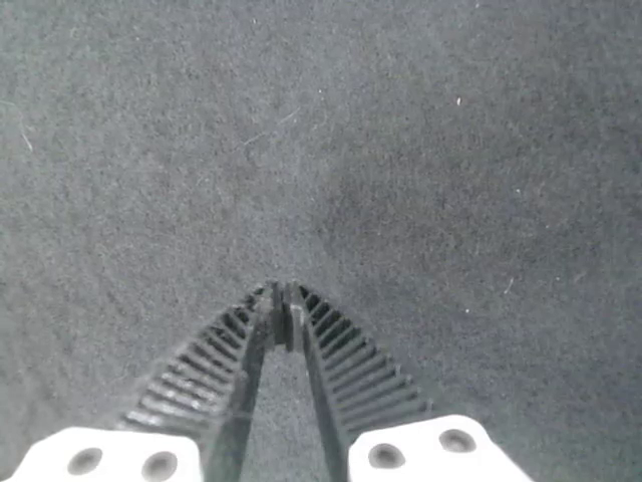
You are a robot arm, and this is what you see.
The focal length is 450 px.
Taking the point at column 461, row 449 as the reference, how far behind it is the point at column 477, row 202 in depth? I need it in centimeters.
5.7
Estimate the distance from the camera to the point at column 330, row 93. I need it in centimeters.
14.0
Does the point at column 587, row 179 appear closer to the camera than the point at column 23, row 124 in this picture?
Yes
the depth at the point at column 304, row 112? I need it in centimeters.
14.2
